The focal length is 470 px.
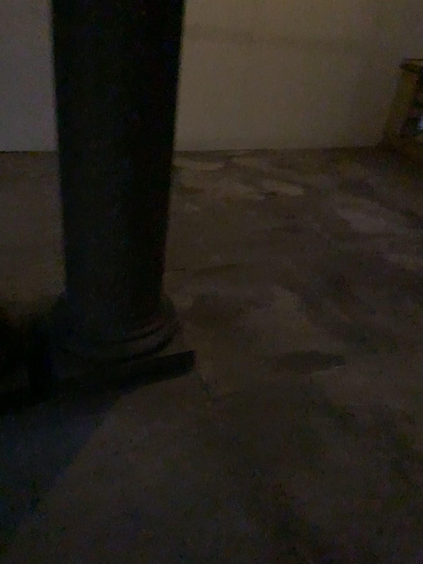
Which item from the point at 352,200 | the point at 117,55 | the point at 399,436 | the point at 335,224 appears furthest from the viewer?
the point at 352,200

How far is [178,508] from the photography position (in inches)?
60.0

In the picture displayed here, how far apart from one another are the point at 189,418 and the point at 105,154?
105 cm

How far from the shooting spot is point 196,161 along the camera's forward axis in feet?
15.0

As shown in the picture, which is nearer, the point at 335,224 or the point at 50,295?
the point at 50,295

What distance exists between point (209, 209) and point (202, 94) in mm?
1533

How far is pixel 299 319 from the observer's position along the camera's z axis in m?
2.51

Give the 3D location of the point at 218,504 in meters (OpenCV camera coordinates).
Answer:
(0.02, 0.76, 1.55)

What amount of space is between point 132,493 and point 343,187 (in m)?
3.60

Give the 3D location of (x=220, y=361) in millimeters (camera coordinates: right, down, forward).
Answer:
(44, 390, 2129)

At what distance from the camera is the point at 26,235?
115 inches

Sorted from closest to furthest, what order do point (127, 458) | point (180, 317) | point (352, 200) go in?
point (127, 458), point (180, 317), point (352, 200)

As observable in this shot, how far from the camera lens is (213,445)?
69.1 inches

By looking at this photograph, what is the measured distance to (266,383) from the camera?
6.78 ft

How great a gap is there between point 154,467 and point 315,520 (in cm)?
57

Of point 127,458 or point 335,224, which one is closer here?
point 127,458

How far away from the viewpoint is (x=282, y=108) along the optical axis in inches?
194

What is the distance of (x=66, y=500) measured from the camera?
150cm

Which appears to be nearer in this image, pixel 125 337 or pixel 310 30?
pixel 125 337

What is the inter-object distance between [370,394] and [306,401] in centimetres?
31

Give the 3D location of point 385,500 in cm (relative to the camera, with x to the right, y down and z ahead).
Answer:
(61, 78, 163)

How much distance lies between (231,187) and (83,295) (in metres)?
2.45

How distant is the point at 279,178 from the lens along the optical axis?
4.41 metres
